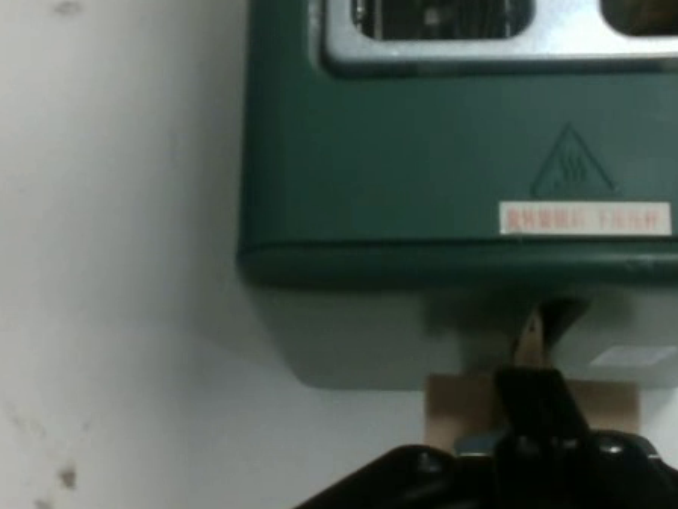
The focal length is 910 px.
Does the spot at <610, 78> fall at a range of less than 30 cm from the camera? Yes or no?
Yes
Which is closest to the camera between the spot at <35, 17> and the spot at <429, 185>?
The spot at <429, 185>
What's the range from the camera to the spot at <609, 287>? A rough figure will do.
About 16 cm
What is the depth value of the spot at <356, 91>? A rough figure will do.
About 17 cm
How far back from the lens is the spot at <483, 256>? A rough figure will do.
About 16 cm
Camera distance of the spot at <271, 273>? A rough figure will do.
About 17 cm
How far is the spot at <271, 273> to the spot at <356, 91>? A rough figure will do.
About 4 cm
